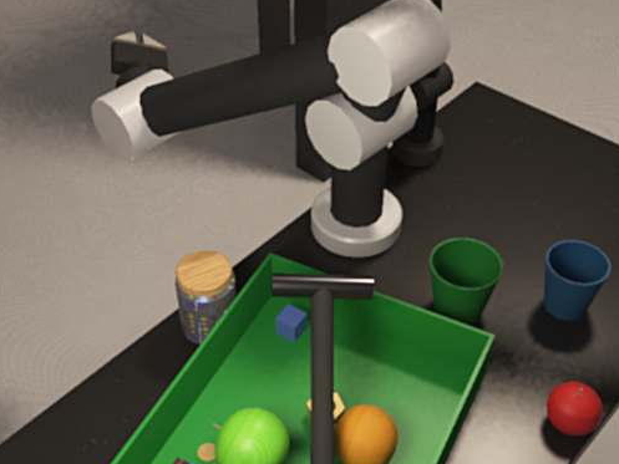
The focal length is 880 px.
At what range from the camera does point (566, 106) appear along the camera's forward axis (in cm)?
260.1

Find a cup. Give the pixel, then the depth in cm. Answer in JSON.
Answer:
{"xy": [463, 271], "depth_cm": 116.9}

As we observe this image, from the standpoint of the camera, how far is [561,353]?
1.11 m

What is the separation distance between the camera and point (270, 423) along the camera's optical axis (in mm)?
908

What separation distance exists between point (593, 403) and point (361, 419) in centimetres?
26.6

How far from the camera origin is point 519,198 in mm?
1323

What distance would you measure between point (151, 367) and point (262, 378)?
0.14 m

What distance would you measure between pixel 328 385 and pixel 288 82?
0.38m

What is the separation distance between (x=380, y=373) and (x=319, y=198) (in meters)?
0.30

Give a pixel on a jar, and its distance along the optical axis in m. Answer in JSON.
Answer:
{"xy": [203, 292], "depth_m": 1.049}

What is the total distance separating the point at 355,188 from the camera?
117.7 centimetres

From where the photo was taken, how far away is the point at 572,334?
1137mm

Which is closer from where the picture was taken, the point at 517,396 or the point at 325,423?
the point at 325,423

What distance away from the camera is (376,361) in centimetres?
110.0

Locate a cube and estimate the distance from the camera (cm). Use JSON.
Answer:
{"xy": [292, 322], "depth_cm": 110.8}

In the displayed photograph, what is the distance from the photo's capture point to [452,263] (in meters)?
1.16

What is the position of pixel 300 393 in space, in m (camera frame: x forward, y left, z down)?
(1.065, 0.011, 0.196)

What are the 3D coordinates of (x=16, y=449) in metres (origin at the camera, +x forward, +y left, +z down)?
(1.009, 0.340, 0.253)
